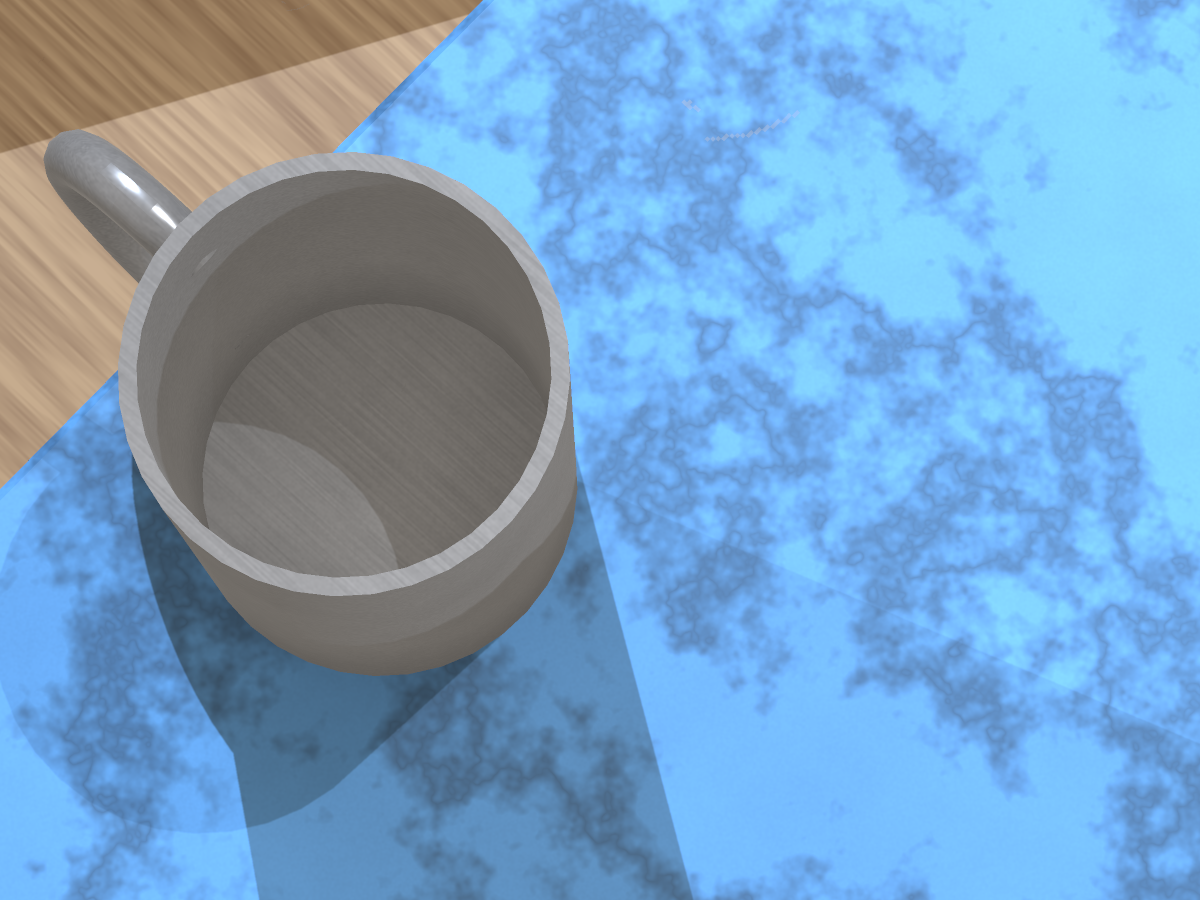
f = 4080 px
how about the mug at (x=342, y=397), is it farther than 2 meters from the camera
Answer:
No.
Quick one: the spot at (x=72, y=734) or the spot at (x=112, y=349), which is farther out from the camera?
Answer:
The spot at (x=112, y=349).
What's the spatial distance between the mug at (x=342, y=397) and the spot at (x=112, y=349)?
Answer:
0.977 meters.
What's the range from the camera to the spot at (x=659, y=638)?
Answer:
0.757 meters.
